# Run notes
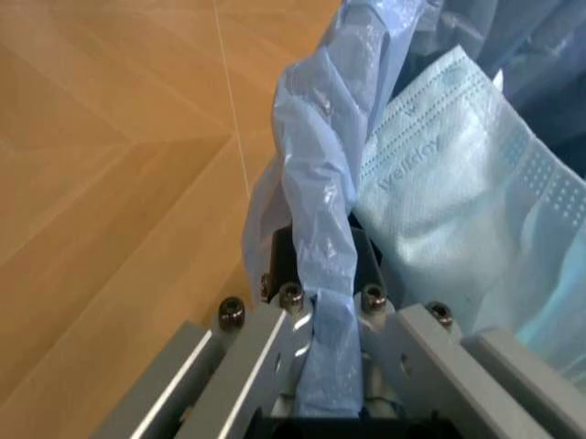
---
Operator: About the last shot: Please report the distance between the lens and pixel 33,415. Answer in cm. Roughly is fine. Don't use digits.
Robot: Thirty-five centimetres
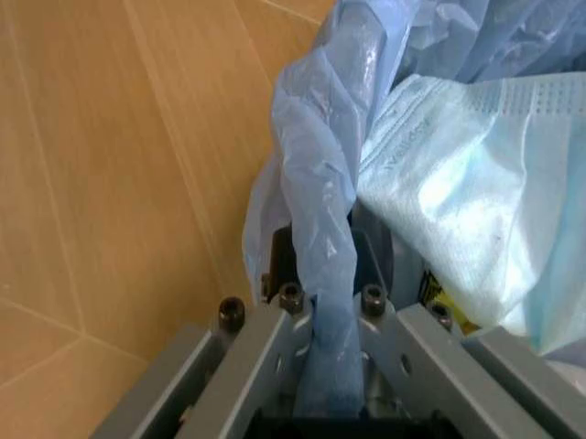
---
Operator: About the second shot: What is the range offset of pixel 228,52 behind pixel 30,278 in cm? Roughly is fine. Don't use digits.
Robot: Eleven centimetres
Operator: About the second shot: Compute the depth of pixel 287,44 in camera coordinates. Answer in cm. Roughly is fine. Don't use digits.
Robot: Forty-two centimetres
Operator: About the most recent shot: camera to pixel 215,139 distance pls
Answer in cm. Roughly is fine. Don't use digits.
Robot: Thirty-seven centimetres
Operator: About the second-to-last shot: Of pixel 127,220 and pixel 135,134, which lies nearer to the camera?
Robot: Pixel 127,220
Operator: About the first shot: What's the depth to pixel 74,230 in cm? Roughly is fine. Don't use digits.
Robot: Forty-seven centimetres
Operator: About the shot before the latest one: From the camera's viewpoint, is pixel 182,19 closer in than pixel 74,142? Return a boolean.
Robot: False
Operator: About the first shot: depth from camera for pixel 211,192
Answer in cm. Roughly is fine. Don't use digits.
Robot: Fifty-five centimetres
